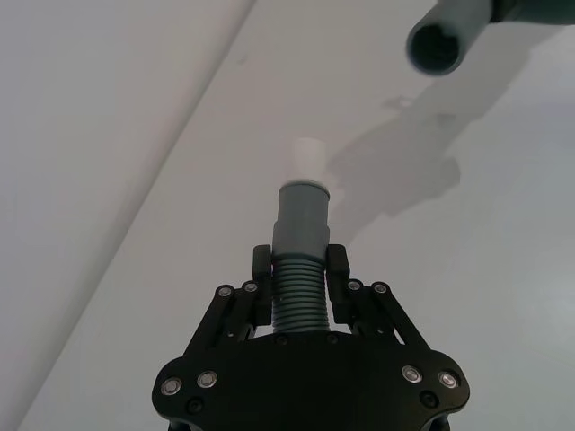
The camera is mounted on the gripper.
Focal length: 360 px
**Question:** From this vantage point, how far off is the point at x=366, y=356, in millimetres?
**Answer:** 103

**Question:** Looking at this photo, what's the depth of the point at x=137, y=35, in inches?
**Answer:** 13.5

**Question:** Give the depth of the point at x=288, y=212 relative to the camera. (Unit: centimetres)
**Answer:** 16.4

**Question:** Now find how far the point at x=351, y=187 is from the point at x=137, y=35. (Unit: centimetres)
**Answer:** 25.7

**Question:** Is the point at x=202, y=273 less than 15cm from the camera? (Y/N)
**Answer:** N

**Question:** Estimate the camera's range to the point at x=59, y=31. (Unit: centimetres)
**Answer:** 27.8

